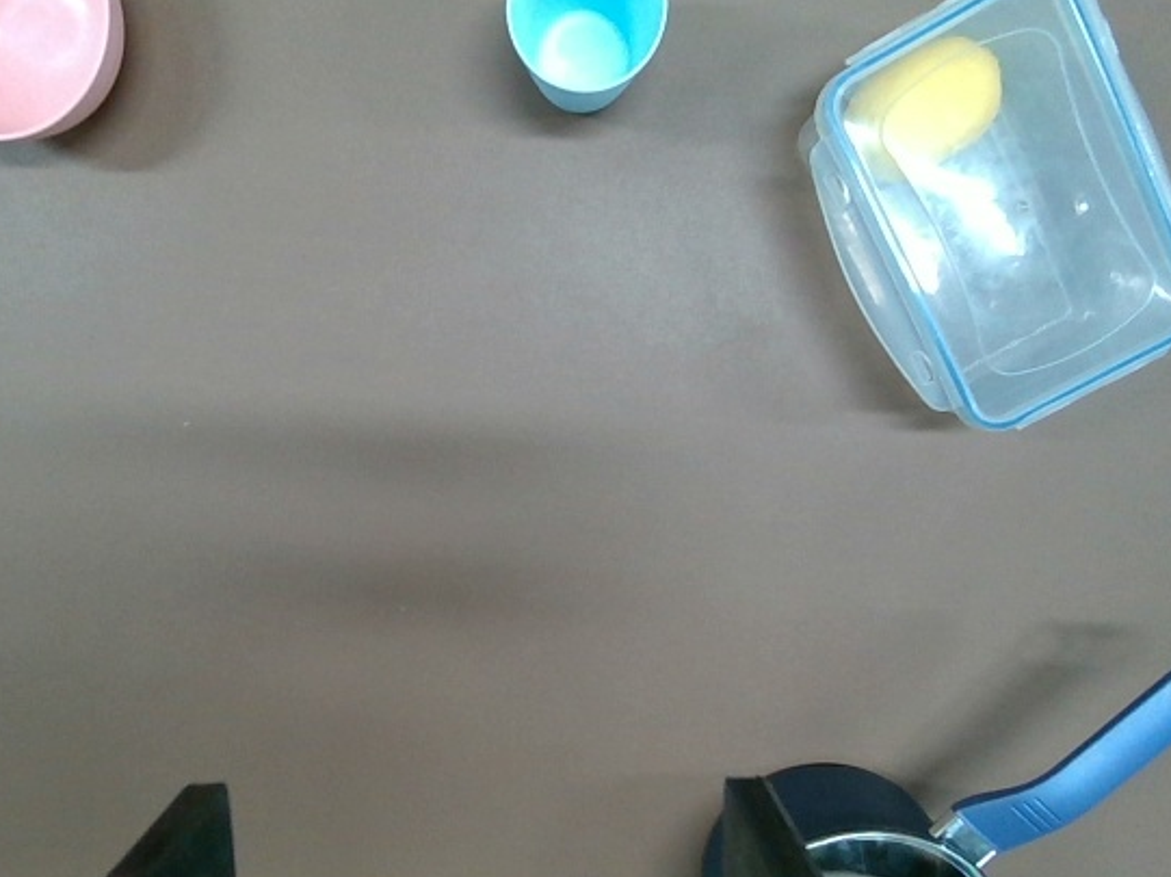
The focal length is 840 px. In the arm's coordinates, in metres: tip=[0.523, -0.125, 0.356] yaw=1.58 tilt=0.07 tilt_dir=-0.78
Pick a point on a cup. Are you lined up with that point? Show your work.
Cup: pixel (585, 20)
Spot straight below the gripper: (542, 482)
Gap right in the image ≈ 0.026 m
Gap up in the image ≈ 0.265 m
Image right, in the arm's axes = (cos(yaw), sin(yaw)) = (cos(1.58), sin(1.58)) = (-0.009, 1.000)
Image up, in the arm's axes = (-sin(yaw), cos(yaw)) = (-1.000, -0.009)
Move = gap right · image right + gap up · image up = 0.026 · (-0.009, 1.000) + 0.265 · (-1.000, -0.009) = (-0.265, 0.024) m
New position = tip + move = (0.523, -0.125) + (-0.265, 0.024) = (0.258, -0.101) m
Distance to move = √((-0.265)² + 0.024²) = 0.266 m
Lined up (within 0.02 m)? 0.266 ≥ 0.02, so no
